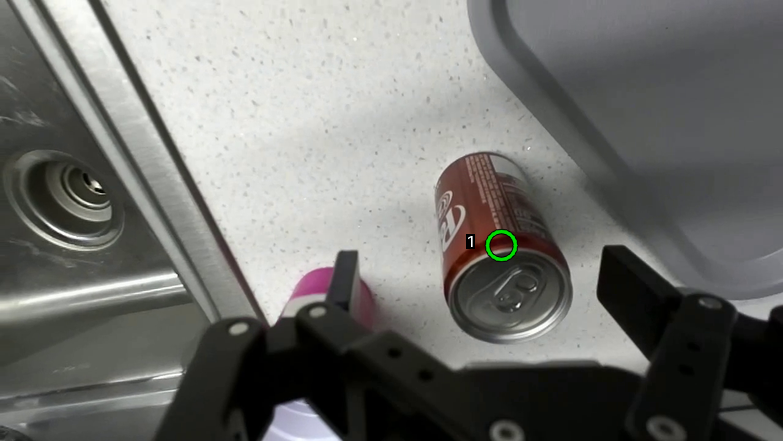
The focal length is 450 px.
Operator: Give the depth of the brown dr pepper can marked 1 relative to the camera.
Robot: about 18 cm
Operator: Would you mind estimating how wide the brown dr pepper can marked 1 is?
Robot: about 5 cm
